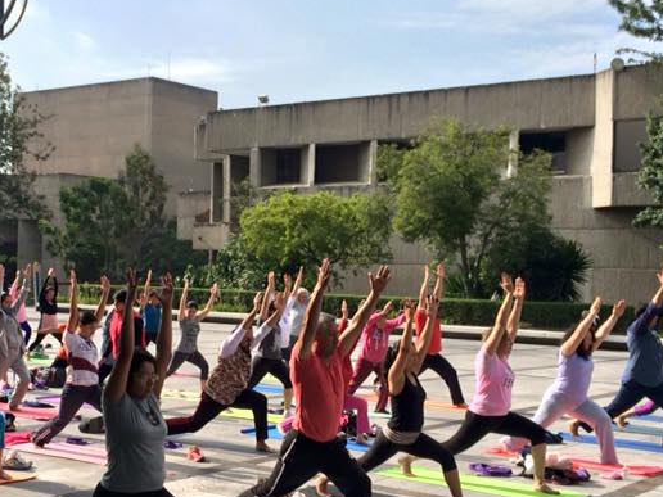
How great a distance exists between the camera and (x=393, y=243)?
44.6 metres

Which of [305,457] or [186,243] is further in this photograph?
[186,243]

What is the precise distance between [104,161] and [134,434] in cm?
5855

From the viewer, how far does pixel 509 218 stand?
37.8 meters

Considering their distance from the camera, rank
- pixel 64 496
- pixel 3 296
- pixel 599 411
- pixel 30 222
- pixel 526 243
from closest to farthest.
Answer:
pixel 64 496, pixel 599 411, pixel 3 296, pixel 526 243, pixel 30 222

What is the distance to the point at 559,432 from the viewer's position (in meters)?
13.8

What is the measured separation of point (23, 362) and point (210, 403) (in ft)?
11.2

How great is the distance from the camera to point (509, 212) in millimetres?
37652

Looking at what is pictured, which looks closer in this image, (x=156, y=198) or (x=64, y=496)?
(x=64, y=496)

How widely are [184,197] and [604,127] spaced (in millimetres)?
22059

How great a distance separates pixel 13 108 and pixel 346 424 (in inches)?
1850

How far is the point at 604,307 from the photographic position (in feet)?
122

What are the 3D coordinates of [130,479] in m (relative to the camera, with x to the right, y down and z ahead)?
(-1.09, 1.26, 5.62)

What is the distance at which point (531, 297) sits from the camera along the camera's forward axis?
38.3 metres

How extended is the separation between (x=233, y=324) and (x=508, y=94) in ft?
48.3

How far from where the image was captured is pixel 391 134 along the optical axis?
1756 inches

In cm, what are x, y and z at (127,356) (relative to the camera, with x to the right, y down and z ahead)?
(-111, 59, 564)

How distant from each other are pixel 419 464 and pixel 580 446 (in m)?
2.58

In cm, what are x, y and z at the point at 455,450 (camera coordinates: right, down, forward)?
(106, 174, 919)

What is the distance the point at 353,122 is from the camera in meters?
45.7

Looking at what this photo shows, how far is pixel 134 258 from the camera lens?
171 feet

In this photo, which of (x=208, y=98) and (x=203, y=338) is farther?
(x=208, y=98)

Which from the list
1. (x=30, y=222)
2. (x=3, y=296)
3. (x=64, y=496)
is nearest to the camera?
(x=64, y=496)
